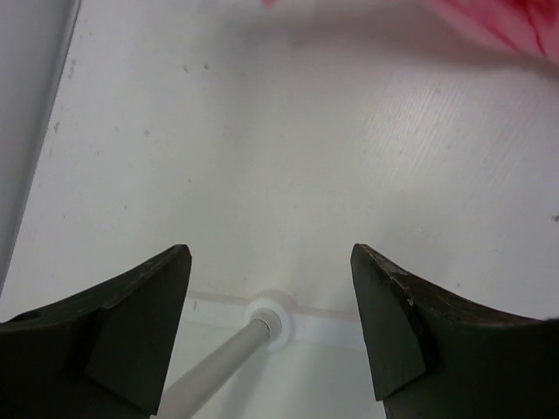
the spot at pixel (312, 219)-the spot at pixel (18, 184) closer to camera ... the spot at pixel (312, 219)
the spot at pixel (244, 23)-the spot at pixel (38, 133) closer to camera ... the spot at pixel (244, 23)
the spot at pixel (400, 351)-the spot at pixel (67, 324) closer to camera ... the spot at pixel (67, 324)
